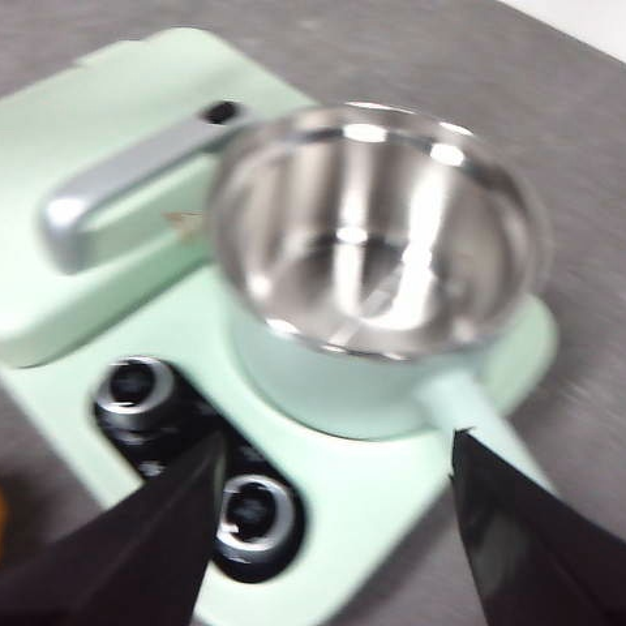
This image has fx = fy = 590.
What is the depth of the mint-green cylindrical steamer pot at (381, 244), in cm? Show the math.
Physical span ≈ 17.1 cm
Edges: (377, 104), (377, 438)
Apparent span = 438 - 104 = 334 px
Depth = focal length · physical span / apparent span = 590 · 17.1 / 334 = 30.2 cm
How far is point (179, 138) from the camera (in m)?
0.311
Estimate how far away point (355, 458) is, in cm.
29.4
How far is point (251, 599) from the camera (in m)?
0.255
